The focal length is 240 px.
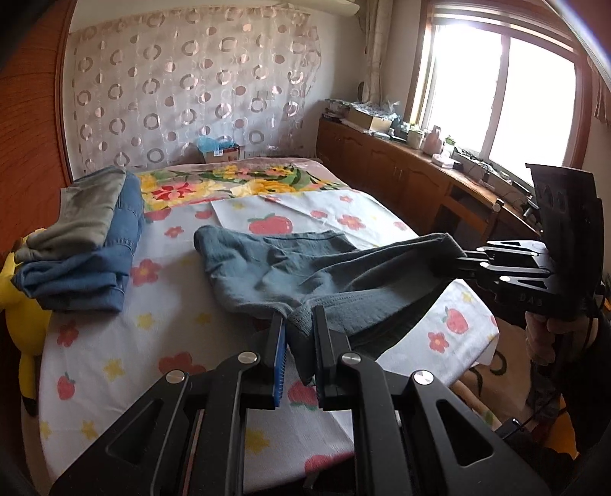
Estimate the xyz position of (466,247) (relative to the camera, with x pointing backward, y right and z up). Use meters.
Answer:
(-1.420, 1.218, 0.078)

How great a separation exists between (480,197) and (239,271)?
1.293m

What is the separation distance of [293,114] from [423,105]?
3.795ft

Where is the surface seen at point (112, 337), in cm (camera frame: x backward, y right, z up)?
(-19.5, -21.2, -9.0)

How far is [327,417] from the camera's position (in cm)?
17.9

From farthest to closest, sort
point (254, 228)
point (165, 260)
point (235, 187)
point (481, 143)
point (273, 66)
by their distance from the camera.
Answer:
point (273, 66), point (481, 143), point (235, 187), point (254, 228), point (165, 260)

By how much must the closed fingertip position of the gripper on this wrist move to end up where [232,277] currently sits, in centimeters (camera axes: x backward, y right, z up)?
(-8.8, -6.3, 1.6)

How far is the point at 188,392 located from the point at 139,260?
310 millimetres

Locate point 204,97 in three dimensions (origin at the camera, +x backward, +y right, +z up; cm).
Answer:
(-145.3, -75.7, 128.2)

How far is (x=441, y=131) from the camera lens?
4.256 ft

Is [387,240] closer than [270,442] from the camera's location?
No

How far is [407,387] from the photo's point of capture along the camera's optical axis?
6.3 cm

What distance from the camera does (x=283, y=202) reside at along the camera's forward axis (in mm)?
467

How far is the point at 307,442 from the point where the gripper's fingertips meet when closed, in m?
0.127

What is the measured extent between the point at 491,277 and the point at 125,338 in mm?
325

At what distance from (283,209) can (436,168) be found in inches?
47.15

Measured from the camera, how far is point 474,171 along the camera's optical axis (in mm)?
1197

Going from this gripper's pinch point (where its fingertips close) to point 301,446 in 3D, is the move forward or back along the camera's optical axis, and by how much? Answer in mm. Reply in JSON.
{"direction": "forward", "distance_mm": 24}

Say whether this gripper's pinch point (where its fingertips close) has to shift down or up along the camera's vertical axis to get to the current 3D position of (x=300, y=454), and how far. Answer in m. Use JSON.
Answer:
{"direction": "down", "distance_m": 0.131}

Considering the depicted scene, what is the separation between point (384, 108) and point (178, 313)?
7.110ft

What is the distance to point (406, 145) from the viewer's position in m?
1.528

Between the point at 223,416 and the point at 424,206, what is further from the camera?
the point at 424,206

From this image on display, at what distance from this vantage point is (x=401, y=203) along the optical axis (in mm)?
1507

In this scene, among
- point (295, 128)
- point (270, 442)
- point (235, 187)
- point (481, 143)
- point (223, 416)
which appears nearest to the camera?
point (223, 416)

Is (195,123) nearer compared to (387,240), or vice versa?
(387,240)

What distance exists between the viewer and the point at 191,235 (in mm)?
351

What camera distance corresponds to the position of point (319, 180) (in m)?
1.284
